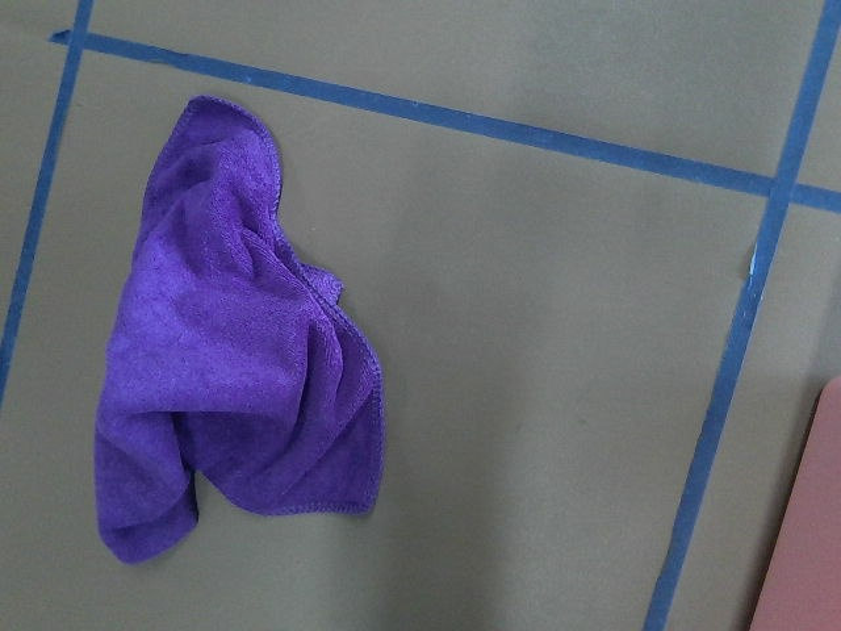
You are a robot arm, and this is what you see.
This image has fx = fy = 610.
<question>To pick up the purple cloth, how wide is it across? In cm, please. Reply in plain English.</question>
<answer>The physical width of the purple cloth comes out to 11.6 centimeters.</answer>
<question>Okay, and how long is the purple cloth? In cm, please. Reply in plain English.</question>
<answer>The physical length of the purple cloth comes to roughly 22.2 centimeters.</answer>
